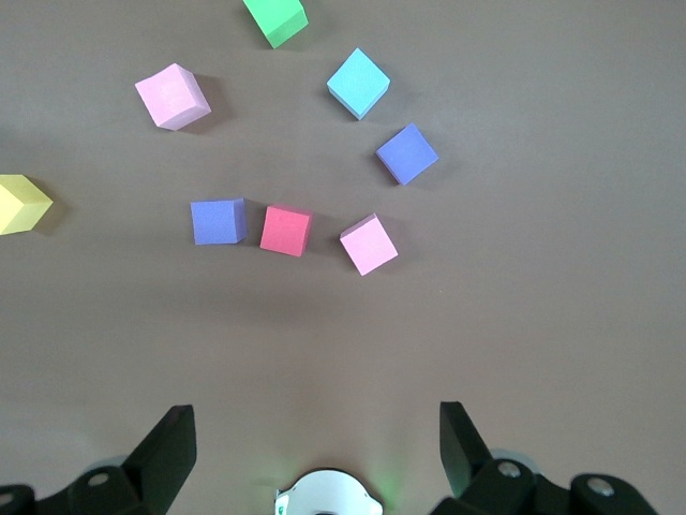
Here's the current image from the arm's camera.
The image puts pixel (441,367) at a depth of sixty-eight centimetres.
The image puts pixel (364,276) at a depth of sixty-five centimetres.
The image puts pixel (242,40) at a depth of fifty-nine centimetres.
